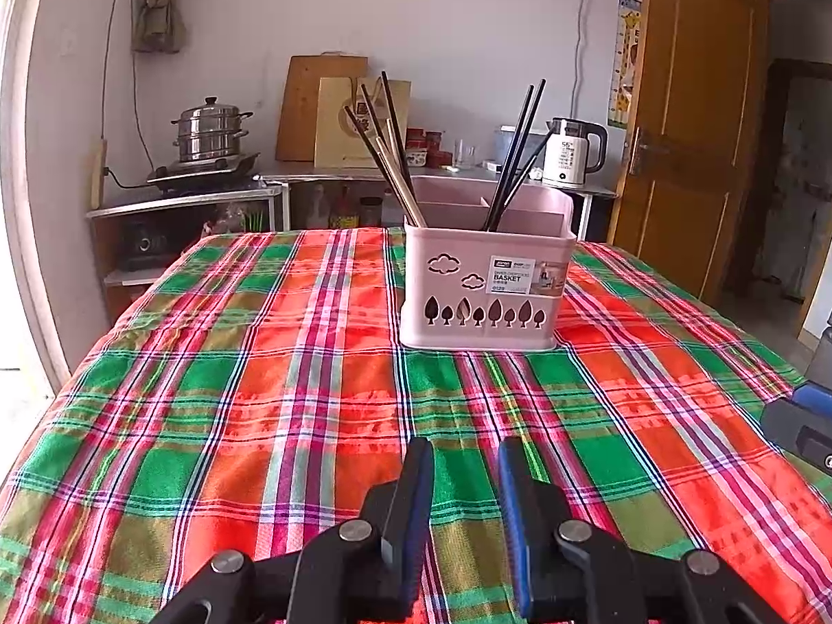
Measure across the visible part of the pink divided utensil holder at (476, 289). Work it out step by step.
True size ≈ 13.8 cm
Edge pixels: (406, 261), (566, 273)
Size in the image = √((566 − 406)² + (273 − 261)²) = 160 px
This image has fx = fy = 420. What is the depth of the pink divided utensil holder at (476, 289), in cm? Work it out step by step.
Distance = focal length × true size ÷ size in the image = 420 × 13.8 ÷ 160 = 36.2 cm
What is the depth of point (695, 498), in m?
0.241
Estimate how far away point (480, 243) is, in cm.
33.8
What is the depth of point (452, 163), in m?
1.534
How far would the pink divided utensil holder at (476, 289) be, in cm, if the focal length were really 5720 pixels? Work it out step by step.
Distance = focal length × true size ÷ size in the image = 5720 × 13.8 ÷ 160 = 493.4 cm
